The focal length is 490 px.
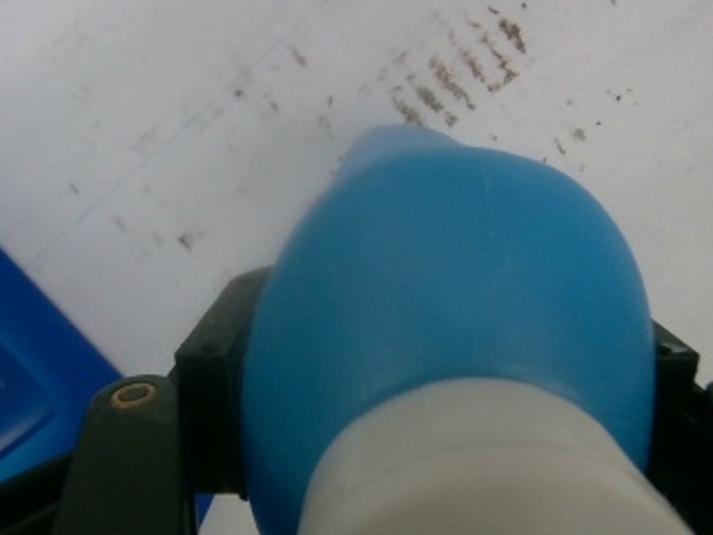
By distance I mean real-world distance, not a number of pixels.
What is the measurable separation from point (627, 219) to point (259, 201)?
0.178 m

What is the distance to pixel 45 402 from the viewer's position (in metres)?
0.213

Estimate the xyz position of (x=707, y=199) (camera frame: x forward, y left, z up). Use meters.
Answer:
(0.228, -0.169, 0.033)

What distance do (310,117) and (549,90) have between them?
109 mm

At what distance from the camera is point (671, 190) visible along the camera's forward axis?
0.745ft

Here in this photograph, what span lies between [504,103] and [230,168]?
0.131 metres

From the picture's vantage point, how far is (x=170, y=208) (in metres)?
0.236

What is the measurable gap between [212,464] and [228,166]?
0.577 ft

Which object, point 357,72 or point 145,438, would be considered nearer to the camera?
point 145,438

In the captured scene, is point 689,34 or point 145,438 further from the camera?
point 689,34

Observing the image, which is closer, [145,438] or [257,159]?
[145,438]

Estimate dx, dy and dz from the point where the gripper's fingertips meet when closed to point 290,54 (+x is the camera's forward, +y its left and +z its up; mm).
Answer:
(103, 41, 103)

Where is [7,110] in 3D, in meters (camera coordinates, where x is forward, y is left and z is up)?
(0.226, 0.163, 0.073)

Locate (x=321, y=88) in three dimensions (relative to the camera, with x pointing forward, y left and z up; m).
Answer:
(0.220, 0.016, 0.081)

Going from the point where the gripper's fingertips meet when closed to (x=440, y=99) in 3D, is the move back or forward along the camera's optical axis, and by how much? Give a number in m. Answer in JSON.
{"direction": "forward", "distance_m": 0.106}

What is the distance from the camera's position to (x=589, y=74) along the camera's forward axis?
0.704ft

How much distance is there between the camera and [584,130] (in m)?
0.221

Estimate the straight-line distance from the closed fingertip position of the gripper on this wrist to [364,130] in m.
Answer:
0.132

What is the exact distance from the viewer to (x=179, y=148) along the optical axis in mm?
229

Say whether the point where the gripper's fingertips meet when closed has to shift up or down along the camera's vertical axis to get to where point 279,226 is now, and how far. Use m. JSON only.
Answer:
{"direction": "up", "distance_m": 0.028}

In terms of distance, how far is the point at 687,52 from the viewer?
0.210 meters

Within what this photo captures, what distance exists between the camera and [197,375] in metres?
0.076

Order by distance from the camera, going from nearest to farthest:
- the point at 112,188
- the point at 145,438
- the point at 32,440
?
the point at 145,438, the point at 32,440, the point at 112,188

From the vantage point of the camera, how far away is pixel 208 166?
23.0cm

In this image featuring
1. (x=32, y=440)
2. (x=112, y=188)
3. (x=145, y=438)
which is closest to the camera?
(x=145, y=438)

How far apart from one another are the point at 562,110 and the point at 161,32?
184 millimetres

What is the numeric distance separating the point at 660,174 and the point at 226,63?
0.208 meters
